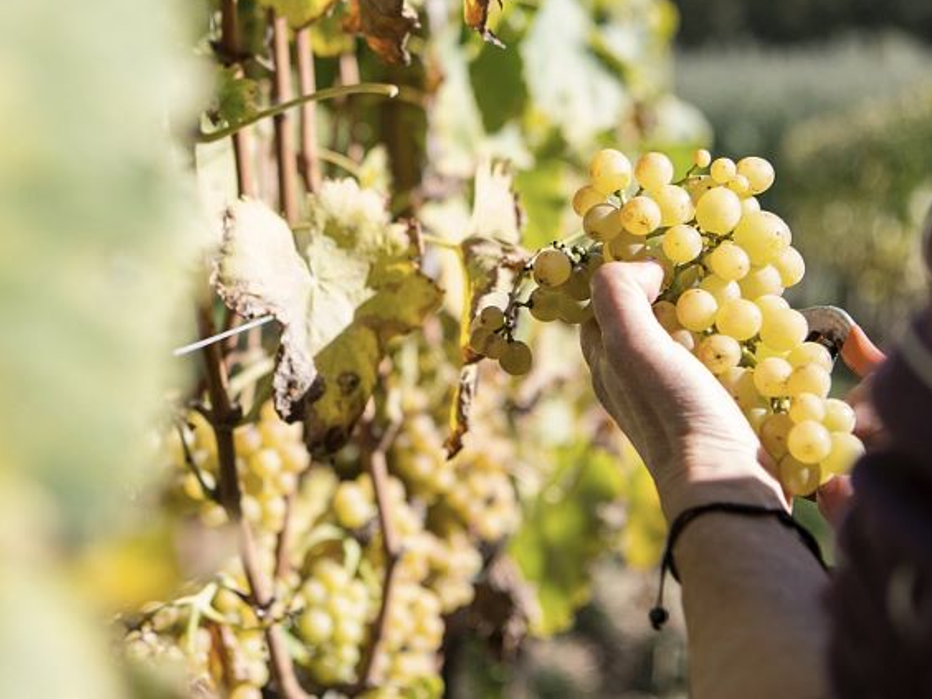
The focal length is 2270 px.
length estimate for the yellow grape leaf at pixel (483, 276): 14 centimeters
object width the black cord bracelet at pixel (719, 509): 6 centimeters
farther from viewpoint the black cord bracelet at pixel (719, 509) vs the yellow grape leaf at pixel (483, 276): the yellow grape leaf
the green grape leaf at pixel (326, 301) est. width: 12 centimeters
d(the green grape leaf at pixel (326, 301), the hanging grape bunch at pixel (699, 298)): 19 centimeters
